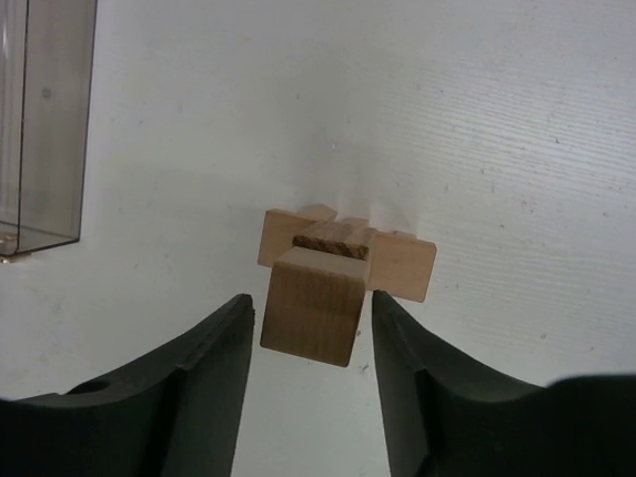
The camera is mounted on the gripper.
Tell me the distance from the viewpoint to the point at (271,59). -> 30.5 centimeters
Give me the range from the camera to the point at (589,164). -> 27.7 centimeters
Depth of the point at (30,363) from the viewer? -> 37.9 centimeters
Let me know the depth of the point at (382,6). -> 28.7 centimeters
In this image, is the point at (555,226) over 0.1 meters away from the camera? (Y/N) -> Y
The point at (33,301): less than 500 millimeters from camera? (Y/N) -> Y
